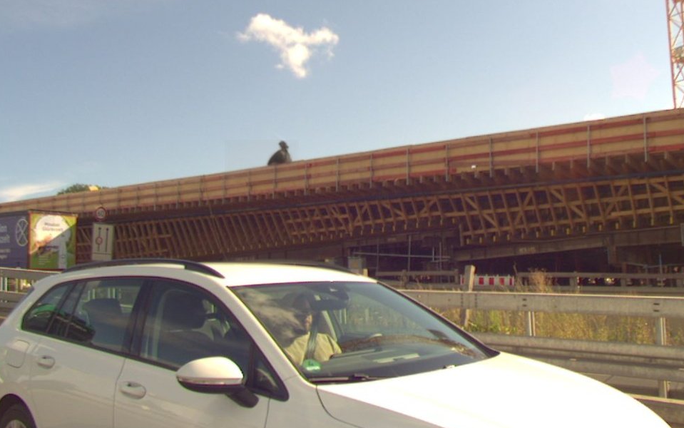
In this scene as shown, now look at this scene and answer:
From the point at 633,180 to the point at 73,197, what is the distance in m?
32.8

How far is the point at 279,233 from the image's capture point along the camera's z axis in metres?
35.6

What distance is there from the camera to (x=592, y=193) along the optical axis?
87.4 feet

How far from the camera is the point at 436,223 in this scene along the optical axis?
3009cm

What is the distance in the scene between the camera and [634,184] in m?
24.2

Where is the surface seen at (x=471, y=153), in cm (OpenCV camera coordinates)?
(476, -216, 2617)

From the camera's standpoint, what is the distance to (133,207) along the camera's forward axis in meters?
39.4

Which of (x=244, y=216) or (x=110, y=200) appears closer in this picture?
(x=244, y=216)

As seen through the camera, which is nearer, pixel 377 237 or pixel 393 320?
pixel 393 320

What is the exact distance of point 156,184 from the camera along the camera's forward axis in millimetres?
38128

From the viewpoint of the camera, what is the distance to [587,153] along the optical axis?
23364 mm

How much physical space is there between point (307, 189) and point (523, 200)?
9.26 m

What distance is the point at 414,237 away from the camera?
30.3 m

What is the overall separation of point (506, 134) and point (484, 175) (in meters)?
1.75

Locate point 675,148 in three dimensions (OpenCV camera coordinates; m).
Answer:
(10.17, -1.94, 21.52)

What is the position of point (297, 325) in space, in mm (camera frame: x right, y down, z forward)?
(-306, 748, 4868)

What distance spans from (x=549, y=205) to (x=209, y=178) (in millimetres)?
17187

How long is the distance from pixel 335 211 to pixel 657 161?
15.7m

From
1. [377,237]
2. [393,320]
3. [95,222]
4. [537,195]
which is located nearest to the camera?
[393,320]

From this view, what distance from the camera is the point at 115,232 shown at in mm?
43547

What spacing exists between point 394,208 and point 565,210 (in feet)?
25.1

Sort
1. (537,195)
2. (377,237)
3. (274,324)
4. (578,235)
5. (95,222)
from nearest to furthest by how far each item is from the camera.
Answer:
(274,324)
(578,235)
(537,195)
(377,237)
(95,222)

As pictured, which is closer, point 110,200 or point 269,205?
point 269,205
